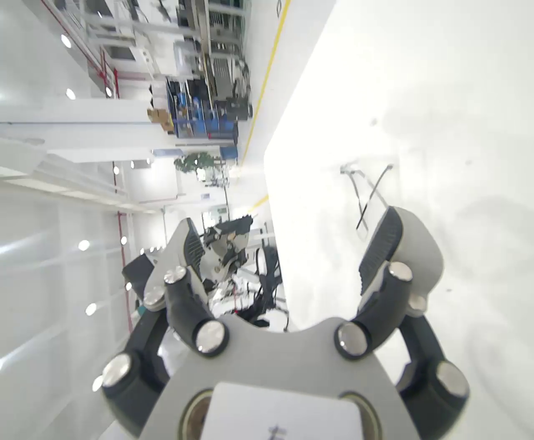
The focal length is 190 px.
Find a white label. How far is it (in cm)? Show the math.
Location: (242, 411)
Endpoints: (208, 411), (358, 411)
Size in the image = 358 - 208 = 150 px
Real size: about 3.6 cm
Distance from the camera = focal length * real size / size in the image = 190 * 3.6 / 150 = 4.6 cm
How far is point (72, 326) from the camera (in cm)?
359.0
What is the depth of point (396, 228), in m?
0.087
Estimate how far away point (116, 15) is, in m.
2.945
